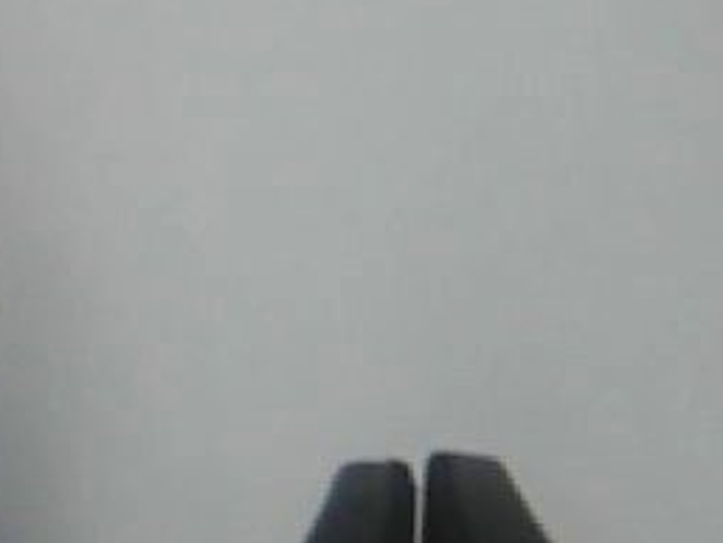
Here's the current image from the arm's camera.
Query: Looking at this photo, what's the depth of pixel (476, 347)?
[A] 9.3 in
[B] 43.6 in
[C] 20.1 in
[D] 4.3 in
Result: A
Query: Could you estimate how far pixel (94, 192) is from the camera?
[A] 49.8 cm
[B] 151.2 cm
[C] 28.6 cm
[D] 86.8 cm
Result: C
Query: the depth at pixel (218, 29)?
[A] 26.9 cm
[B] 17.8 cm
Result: A
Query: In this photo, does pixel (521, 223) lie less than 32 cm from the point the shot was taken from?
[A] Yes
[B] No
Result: A
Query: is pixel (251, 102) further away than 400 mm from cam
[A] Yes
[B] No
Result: B
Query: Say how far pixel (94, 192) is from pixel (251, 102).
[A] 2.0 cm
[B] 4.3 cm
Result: B
